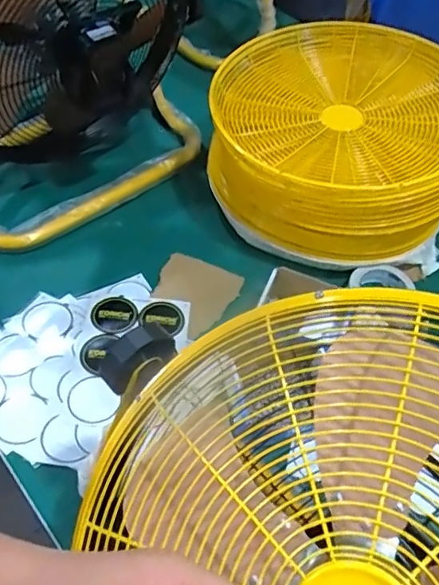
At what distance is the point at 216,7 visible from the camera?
131.5 cm

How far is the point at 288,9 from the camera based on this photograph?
4.374 feet

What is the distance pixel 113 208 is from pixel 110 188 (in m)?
0.039

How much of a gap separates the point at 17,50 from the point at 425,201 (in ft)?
2.001

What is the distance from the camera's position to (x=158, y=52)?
0.945 m

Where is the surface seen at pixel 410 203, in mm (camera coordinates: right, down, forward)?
(275, -128, 750)

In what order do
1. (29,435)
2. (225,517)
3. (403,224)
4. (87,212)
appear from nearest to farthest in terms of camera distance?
(225,517) → (29,435) → (403,224) → (87,212)

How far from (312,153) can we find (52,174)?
1.571ft

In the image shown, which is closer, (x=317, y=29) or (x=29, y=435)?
(x=29, y=435)

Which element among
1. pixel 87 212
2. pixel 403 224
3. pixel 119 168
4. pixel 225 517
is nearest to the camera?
pixel 225 517

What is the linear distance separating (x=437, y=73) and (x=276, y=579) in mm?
839

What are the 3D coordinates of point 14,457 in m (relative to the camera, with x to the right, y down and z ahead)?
(-0.248, 0.200, 0.640)

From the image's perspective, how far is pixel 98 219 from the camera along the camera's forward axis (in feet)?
2.973

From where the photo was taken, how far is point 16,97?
763 millimetres

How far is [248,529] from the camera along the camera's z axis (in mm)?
342

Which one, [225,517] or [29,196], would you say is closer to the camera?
[225,517]

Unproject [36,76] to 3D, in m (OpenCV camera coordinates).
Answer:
(-0.256, -0.302, 0.744)

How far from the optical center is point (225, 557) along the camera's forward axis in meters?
0.343

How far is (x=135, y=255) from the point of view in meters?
0.898

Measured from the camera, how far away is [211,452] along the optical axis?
427 mm

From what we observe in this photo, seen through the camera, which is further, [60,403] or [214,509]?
[60,403]

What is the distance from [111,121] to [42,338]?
1.491ft

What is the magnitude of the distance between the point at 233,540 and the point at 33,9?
0.695m
